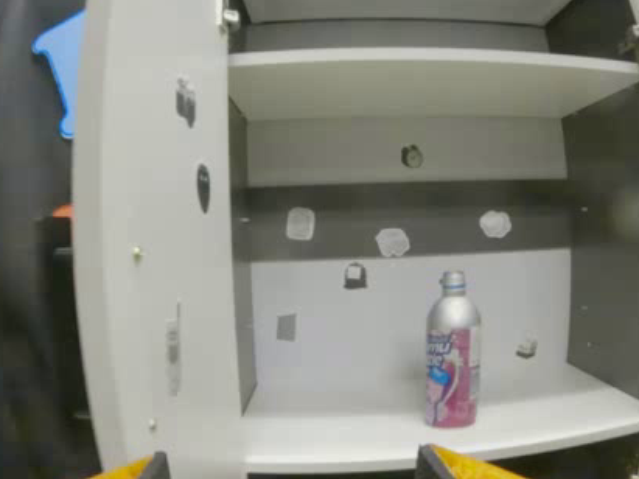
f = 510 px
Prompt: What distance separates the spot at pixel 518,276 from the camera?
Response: Around 70.3 centimetres

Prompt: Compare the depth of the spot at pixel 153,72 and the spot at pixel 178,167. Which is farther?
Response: The spot at pixel 178,167

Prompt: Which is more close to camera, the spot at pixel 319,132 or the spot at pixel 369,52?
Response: The spot at pixel 369,52

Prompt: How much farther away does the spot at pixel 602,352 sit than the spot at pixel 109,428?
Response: Around 40.9 centimetres

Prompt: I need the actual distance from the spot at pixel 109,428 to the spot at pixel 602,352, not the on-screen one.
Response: Around 63.2 centimetres

